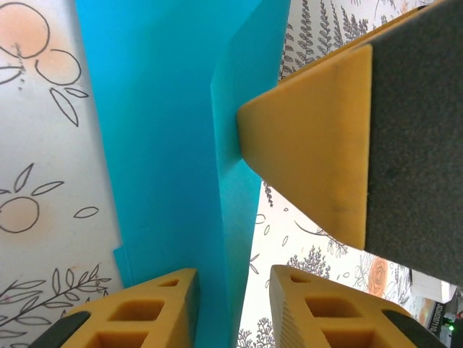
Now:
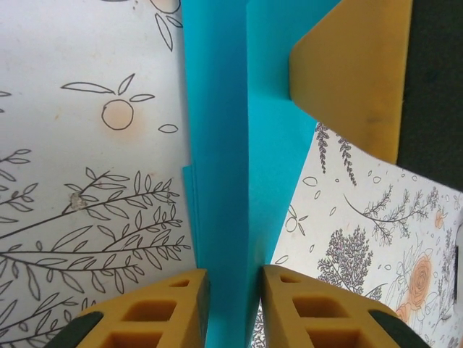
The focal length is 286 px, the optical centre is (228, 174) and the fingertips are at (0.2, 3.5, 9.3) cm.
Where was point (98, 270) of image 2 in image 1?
out of view
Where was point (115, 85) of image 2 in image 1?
[9, 182]
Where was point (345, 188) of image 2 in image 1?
[295, 214]
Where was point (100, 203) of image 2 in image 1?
[10, 319]
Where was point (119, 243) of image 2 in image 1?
out of view
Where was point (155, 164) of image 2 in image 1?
[76, 255]
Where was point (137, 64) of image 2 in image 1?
[34, 151]
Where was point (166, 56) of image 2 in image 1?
[72, 133]
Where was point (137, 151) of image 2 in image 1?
[51, 247]
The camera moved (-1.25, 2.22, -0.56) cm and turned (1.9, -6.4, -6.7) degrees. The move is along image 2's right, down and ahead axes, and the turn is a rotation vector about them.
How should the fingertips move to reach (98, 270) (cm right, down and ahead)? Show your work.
Same point in image 1: out of view, so can't triangulate
Depth ≈ 7.5 cm
Right of the camera = (x - centre x) × depth / focal length = (98 - 228) × 7.5 / 286 = -3.4 cm
Down from the camera = (y - centre y) × depth / focal length = (270 - 174) × 7.5 / 286 = 2.5 cm
From the fingertips = (right, down, depth) - fingertips = (-3.4, 2.5, 7.5) - (0.2, 3.5, 9.3) = (-3.6, -1.0, -1.8) cm
If I closed now, would that point be between the fingertips? maybe
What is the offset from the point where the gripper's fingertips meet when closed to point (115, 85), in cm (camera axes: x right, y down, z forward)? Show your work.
Same point in image 1: (9, 182)
Lens distortion: small
With the camera's turn undone = (9, 182) rotated by (-1.9, 6.4, 6.7) degrees = (56, 169)
Shift in y = 169 - 85 = 84 px
Pixels from centre = 169 - 174 = -5 px
Depth = (focal length × move down - pixels from centre × move ahead) / shift = (286 × 2.22 - (-5) × (-0.56)) / 84 = (634.92 - 2.8) / 84 = 632.12 / 84 = 7.5 cm
Right of the camera = (x - centre x) × depth / focal length = (115 - 228) × 7.5 / 286 = -3.0 cm
Down from the camera = (y - centre y) × depth / focal length = (85 - 174) × 7.5 / 286 = -2.3 cm
From the fingertips = (right, down, depth) - fingertips = (-3.0, -2.3, 7.5) - (0.2, 3.5, 9.3) = (-3.2, -5.8, -1.8) cm
If I closed now, would that point be between the fingertips? no
